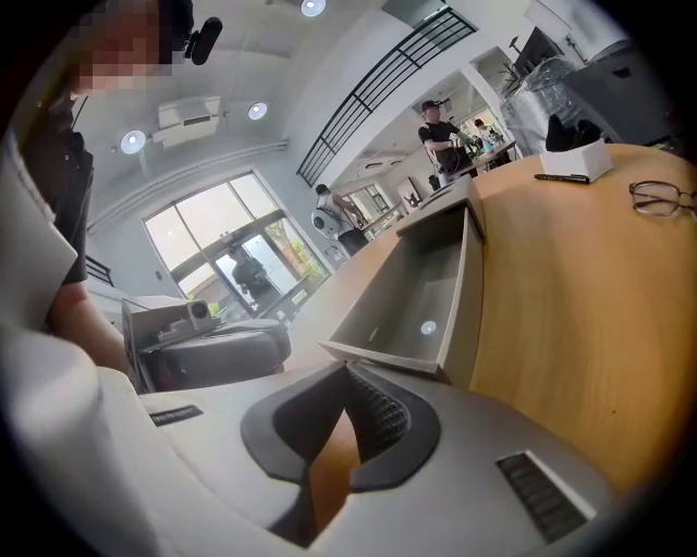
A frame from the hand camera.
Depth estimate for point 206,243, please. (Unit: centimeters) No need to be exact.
~379 centimeters
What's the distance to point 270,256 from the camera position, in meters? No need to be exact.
~5.06 meters
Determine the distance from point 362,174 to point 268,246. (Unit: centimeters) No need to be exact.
~504 centimeters
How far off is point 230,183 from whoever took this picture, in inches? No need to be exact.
~178 inches
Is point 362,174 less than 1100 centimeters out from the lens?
yes
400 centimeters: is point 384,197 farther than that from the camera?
yes
